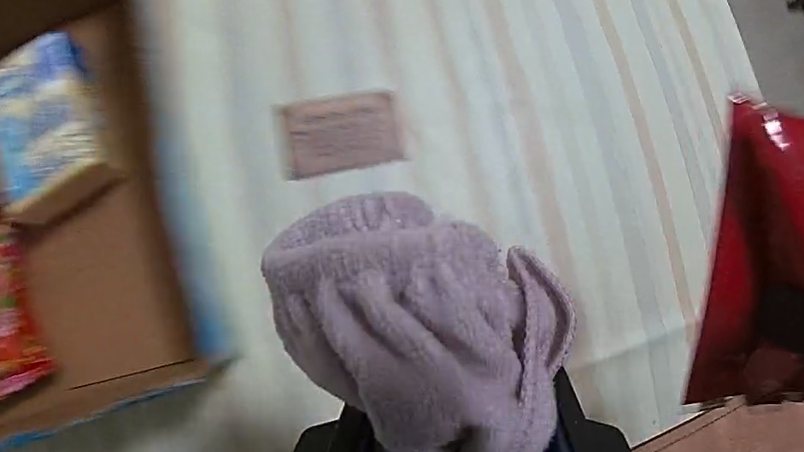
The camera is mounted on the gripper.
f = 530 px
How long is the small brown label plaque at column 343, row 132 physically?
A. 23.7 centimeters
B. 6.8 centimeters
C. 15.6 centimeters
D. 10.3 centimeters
B. 6.8 centimeters
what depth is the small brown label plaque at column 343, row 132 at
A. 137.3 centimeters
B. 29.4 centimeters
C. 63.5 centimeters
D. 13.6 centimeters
B. 29.4 centimeters
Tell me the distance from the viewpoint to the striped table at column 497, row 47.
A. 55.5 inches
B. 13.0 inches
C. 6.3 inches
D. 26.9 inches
B. 13.0 inches
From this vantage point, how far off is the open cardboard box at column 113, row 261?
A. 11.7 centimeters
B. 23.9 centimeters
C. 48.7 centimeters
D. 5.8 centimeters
B. 23.9 centimeters
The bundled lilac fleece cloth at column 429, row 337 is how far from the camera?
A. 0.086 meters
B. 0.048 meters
A. 0.086 meters
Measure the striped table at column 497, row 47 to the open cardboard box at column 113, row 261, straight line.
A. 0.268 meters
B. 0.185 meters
A. 0.268 meters
